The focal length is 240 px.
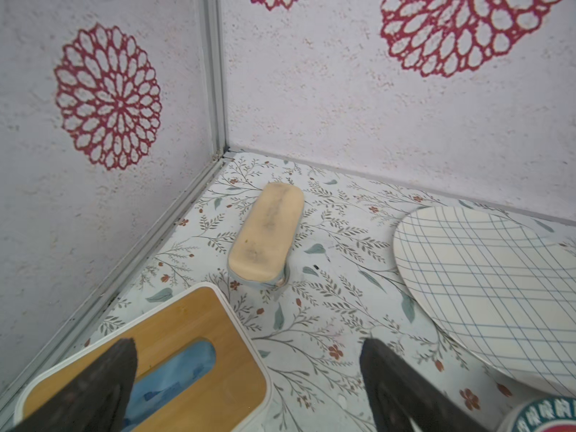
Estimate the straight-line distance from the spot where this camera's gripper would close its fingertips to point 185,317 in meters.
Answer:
0.15

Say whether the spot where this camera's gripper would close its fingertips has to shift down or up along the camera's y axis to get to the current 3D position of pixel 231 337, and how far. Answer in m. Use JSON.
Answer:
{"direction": "down", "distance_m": 0.050}

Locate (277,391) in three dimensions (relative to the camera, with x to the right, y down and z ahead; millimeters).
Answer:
(-12, 161, 238)

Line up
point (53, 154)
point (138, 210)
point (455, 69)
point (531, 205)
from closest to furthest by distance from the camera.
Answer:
point (53, 154) < point (138, 210) < point (455, 69) < point (531, 205)

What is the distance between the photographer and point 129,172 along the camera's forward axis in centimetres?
33.7

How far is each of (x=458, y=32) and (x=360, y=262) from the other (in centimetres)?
32.9

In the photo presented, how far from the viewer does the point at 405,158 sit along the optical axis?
0.50m

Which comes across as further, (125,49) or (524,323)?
(524,323)

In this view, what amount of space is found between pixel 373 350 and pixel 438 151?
47.0 cm

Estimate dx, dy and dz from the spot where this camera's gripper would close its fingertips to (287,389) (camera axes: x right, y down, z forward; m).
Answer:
(0.013, 0.110, 0.147)

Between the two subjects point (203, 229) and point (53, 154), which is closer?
point (53, 154)

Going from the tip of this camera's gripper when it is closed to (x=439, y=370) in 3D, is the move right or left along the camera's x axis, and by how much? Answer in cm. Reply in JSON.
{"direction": "right", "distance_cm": 16.5}

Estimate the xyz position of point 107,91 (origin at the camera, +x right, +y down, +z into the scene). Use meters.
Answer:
(-0.232, -0.149, 0.278)

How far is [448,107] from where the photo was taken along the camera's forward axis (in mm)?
432

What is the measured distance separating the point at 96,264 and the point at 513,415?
476 mm

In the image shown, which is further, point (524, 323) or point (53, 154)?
point (524, 323)

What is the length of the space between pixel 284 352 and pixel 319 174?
315mm

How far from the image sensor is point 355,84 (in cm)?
43.6

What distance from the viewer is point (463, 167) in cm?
48.5

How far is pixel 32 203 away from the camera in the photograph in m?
0.22

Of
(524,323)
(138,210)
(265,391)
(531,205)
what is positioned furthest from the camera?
(531,205)

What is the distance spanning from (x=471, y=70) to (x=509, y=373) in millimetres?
369

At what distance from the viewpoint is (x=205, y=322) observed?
0.21 m

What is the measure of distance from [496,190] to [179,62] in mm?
597

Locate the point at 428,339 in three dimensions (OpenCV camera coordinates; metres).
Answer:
(0.151, 0.127, 0.293)

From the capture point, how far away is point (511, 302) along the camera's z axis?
336 millimetres

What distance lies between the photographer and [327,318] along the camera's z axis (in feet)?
0.96
